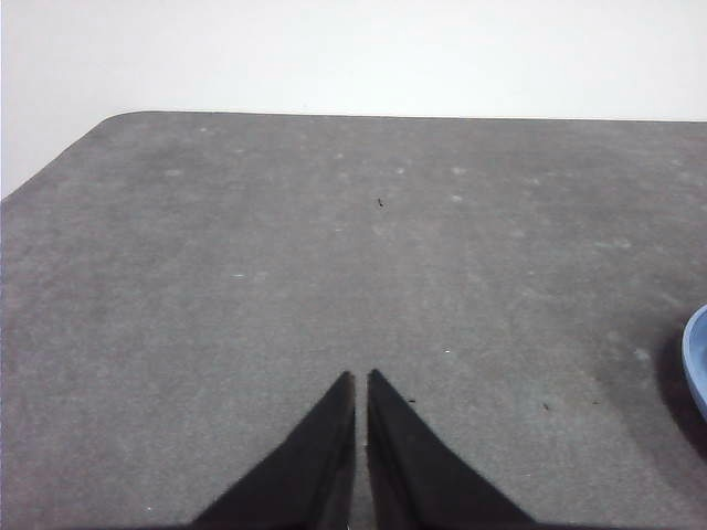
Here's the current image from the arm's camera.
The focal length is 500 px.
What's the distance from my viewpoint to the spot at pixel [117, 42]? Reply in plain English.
I'd estimate 0.647 metres.
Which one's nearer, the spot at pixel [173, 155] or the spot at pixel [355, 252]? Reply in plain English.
the spot at pixel [355, 252]
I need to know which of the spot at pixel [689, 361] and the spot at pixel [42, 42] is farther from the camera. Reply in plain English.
It's the spot at pixel [42, 42].
